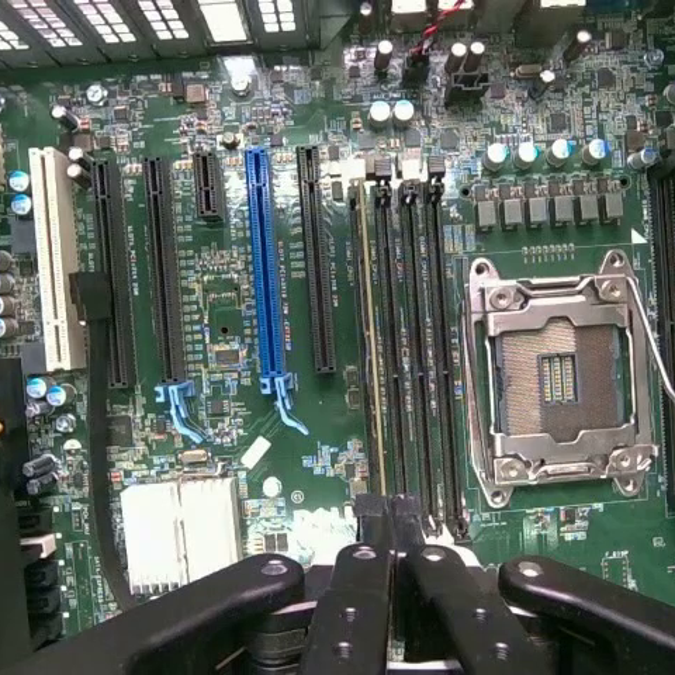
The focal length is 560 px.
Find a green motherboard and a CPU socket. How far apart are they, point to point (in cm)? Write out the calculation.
Green motherboard: at (355, 429), depth ≈ 22.8 cm
CPU socket: at (560, 401), depth ≈ 22.7 cm
Gap across the image ≈ 8.5 cm
Depth gap = 22.8 − 22.7 = 0.1 cm
Total distance = √(gap across the image² + depth gap²) = √(8.5² + 0.1²) = 8.5 cm
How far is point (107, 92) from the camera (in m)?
0.224
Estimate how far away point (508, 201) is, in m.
0.221
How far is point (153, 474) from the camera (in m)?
0.227
